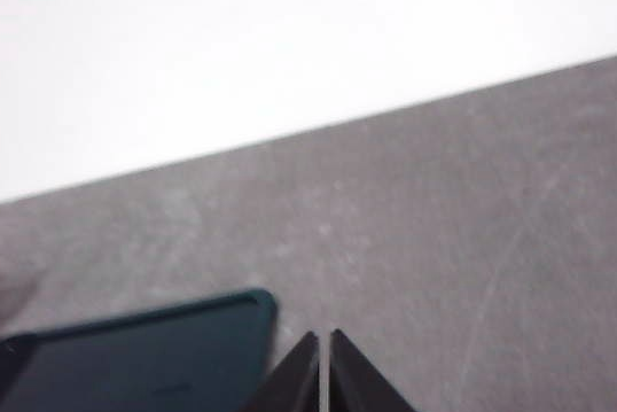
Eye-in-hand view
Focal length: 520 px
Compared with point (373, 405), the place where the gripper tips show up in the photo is higher.
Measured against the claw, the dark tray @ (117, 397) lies left.
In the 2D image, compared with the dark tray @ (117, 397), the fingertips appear higher.
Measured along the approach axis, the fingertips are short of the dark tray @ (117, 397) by 19.3 cm.
